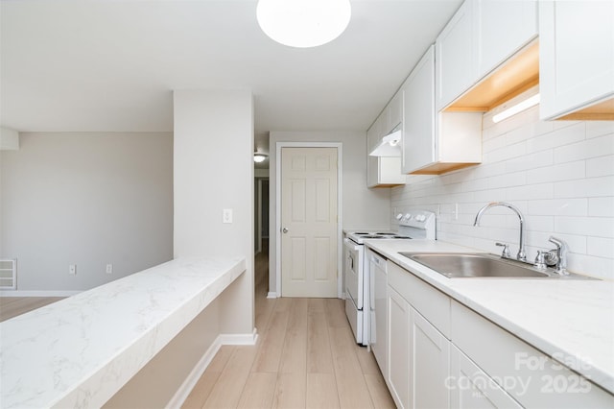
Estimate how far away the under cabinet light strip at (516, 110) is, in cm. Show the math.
Edges: (492, 121), (539, 97)
Physical size ≈ 28.2 cm
Apparent size = √((539 − 492)² + (121 − 97)²) = 53 px
Focal length ≈ 260 px
Depth = focal length × physical size / apparent size = 260 × 28.2 / 53 = 138.3 cm
